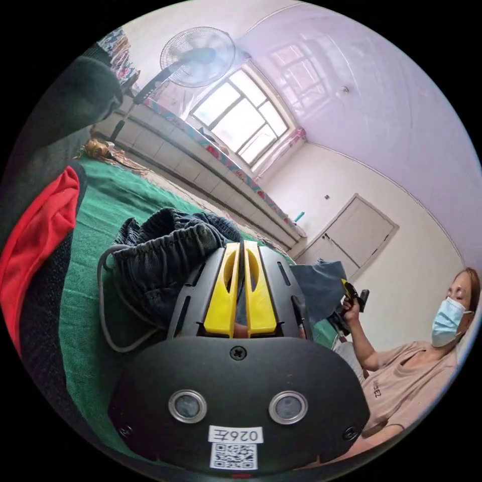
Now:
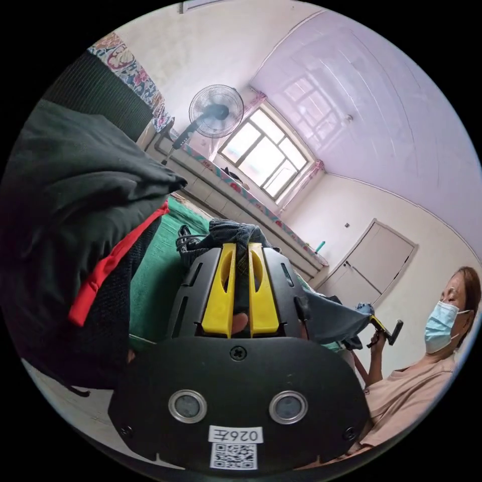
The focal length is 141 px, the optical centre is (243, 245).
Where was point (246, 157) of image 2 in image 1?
[221, 119]
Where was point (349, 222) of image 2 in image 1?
[329, 194]
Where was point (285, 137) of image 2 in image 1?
[267, 100]
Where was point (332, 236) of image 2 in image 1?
[311, 207]
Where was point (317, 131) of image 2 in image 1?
[302, 98]
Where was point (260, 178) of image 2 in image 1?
[235, 143]
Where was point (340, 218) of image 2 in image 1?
[319, 189]
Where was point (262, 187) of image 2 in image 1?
[237, 152]
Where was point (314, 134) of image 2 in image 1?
[298, 101]
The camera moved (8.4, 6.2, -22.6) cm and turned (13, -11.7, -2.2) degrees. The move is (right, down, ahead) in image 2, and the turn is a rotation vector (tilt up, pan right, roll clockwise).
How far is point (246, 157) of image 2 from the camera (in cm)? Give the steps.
Match in image 1: (221, 119)
Lens distortion: too large to triangulate
Depth by eye: about 334.1 cm
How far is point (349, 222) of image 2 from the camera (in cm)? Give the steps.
Match in image 1: (329, 194)
Lens distortion: too large to triangulate
Depth by eye: about 271.0 cm
